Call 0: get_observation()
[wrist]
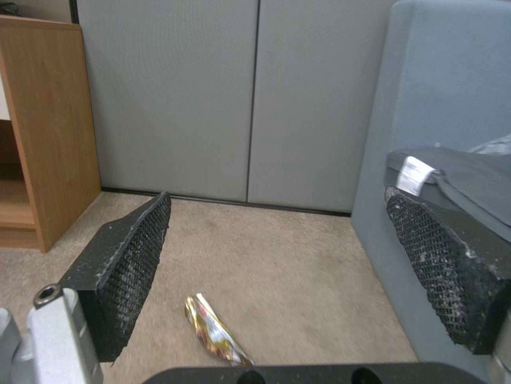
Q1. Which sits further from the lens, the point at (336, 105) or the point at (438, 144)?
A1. The point at (336, 105).

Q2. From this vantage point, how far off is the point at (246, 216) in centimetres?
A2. ~95.1 cm.

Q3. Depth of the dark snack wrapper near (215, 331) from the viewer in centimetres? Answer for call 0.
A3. ~53.9 cm.

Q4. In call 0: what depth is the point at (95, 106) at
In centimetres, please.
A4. ~82.7 cm.

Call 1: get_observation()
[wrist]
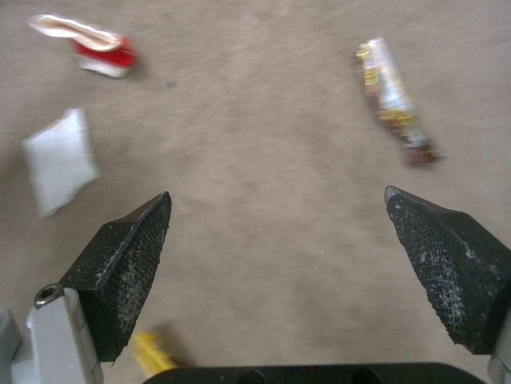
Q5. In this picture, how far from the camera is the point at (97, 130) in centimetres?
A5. ~46.9 cm.

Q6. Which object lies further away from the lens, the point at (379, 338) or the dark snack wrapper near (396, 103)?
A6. The dark snack wrapper near (396, 103).

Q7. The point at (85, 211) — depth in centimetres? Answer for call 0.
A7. ~86.4 cm.

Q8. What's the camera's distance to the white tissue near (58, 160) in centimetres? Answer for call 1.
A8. ~46.2 cm.

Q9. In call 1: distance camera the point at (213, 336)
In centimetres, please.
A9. ~35.5 cm.

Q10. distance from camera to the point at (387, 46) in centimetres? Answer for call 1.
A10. ~47.7 cm.

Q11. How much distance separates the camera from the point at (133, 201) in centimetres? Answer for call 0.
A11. ~94.2 cm.

